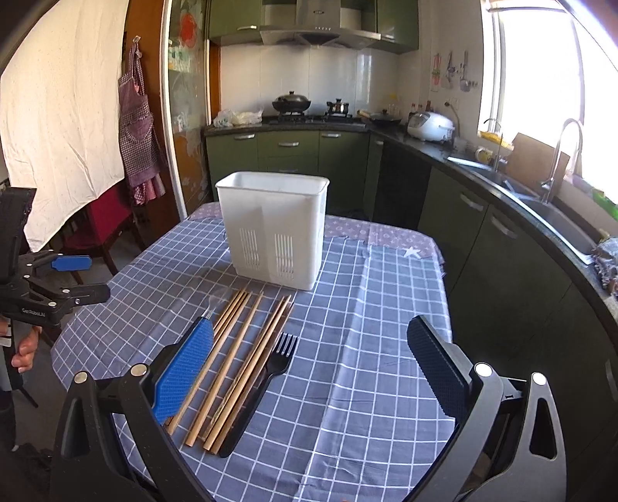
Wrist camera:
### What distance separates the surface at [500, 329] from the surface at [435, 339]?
around 76.0 centimeters

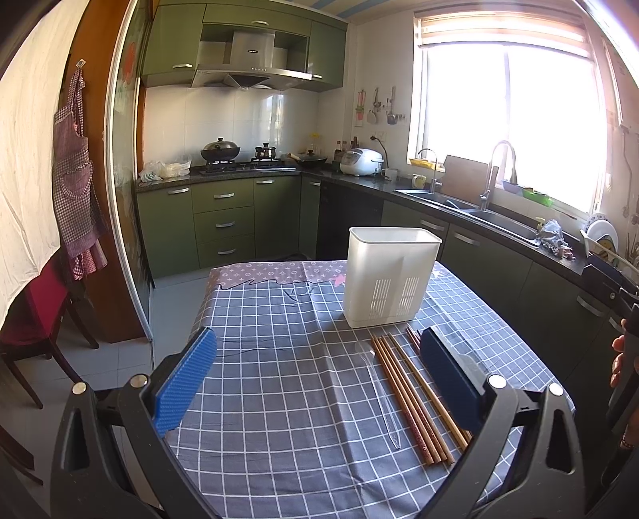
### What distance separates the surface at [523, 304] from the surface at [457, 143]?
around 118.6 centimeters

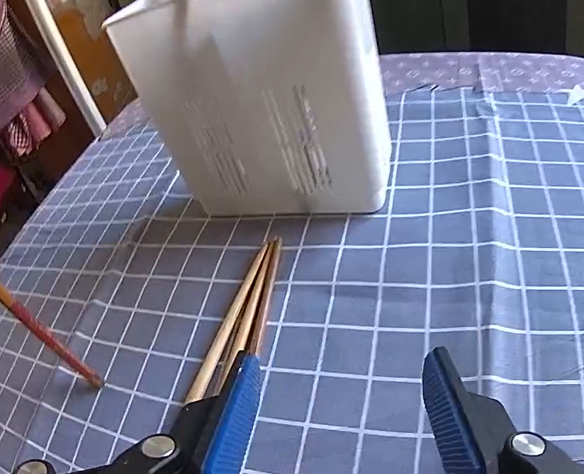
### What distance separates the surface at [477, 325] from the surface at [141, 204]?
around 28.0 centimeters

